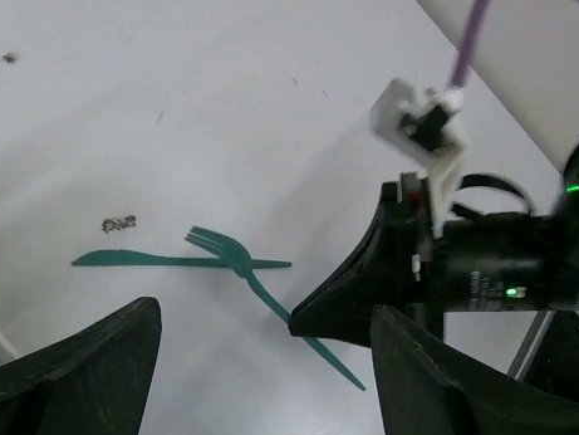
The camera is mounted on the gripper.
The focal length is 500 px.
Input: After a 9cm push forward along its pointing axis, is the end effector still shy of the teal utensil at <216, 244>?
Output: Yes.
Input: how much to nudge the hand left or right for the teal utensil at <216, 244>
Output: Around 5.4cm left.
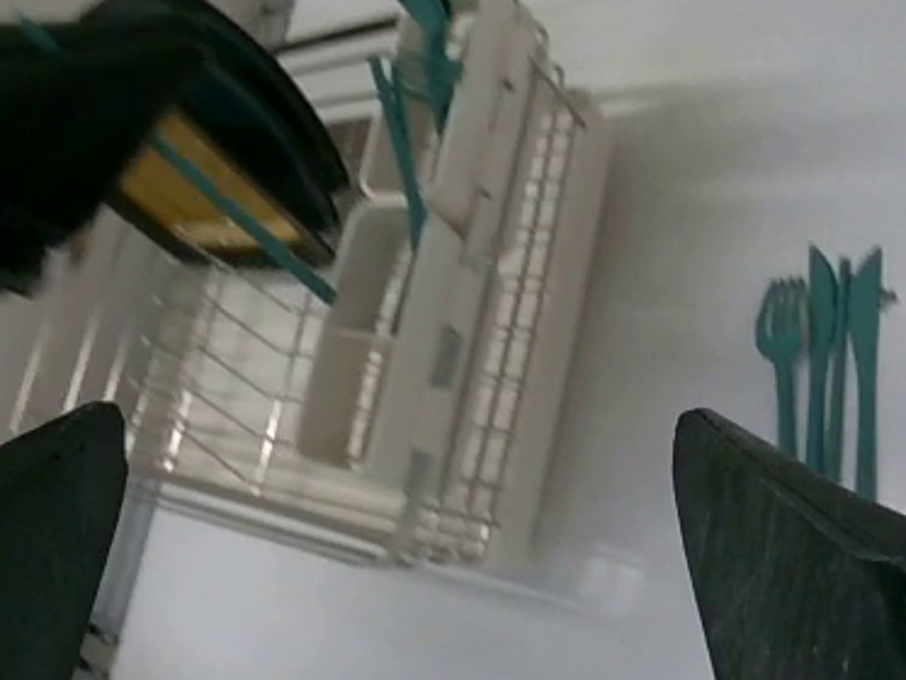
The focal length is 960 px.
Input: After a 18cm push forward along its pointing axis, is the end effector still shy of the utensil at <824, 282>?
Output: Yes.
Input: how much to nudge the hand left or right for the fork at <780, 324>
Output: Around 18.3cm right.
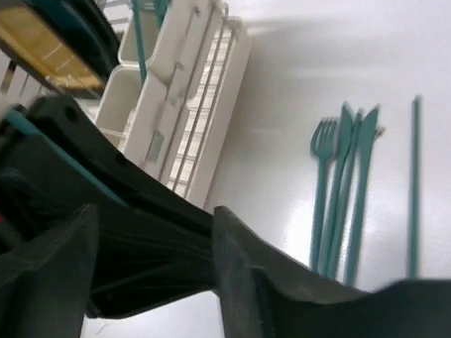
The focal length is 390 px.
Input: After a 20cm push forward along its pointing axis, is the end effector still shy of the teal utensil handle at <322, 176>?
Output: No.
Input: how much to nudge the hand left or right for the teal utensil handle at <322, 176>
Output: Around 16.1cm right.
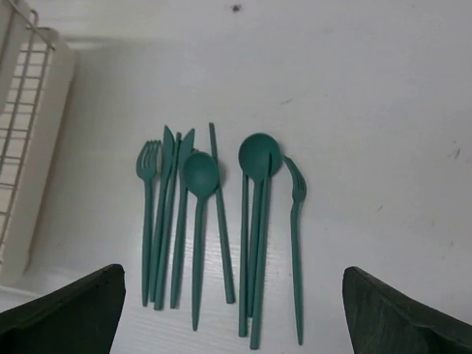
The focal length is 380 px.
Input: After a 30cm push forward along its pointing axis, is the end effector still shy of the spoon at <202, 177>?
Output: No.
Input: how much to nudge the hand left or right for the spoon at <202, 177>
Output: Around 4.0cm left.
